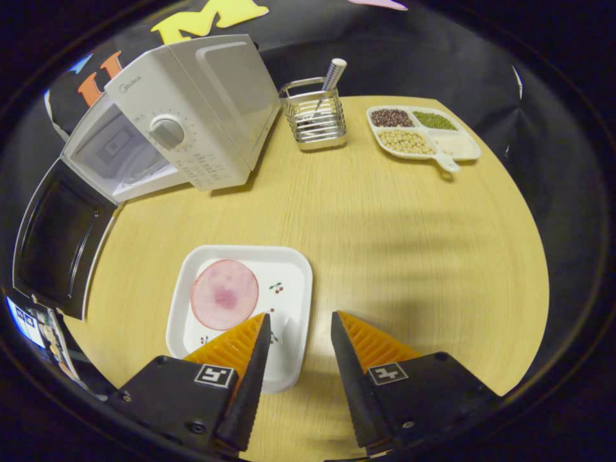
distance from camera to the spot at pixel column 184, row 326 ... 0.18 meters
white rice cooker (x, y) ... White rice cooker not visible
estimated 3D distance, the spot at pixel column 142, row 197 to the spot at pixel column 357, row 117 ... 0.50 meters
